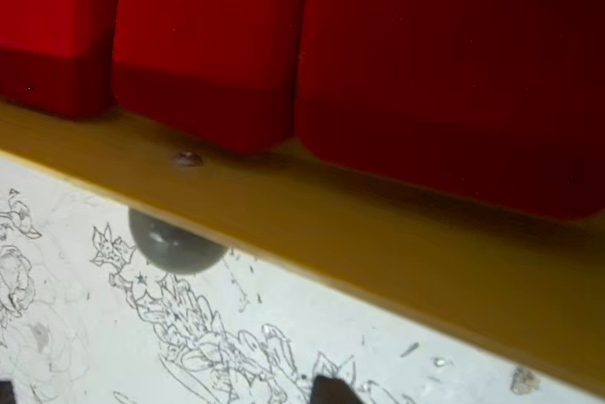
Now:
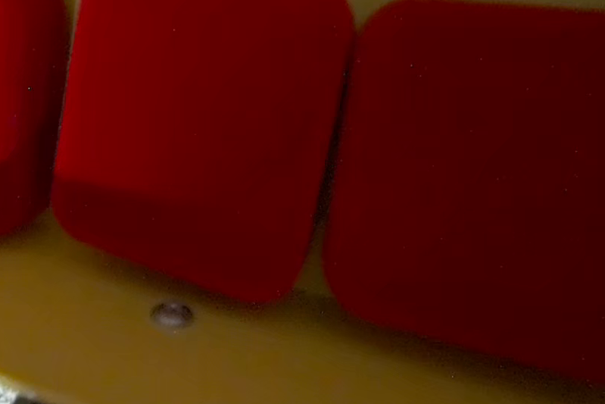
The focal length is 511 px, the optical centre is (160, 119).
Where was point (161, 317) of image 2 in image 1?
[179, 160]
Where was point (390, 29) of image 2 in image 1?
out of view
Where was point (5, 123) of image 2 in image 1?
[82, 27]
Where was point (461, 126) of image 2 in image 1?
out of view
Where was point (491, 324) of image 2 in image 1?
[414, 157]
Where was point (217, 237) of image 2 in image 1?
[215, 99]
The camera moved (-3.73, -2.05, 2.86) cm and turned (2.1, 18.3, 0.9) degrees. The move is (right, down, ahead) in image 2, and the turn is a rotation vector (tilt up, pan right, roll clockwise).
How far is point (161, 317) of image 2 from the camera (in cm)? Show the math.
Match in image 1: (179, 160)
Lens distortion: small, but non-square pixels can throw off triangulation
Depth by eye ≈ 9.6 cm
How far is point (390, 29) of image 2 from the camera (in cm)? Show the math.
Match in image 1: out of view, so can't triangulate
Depth by eye ≈ 8.5 cm
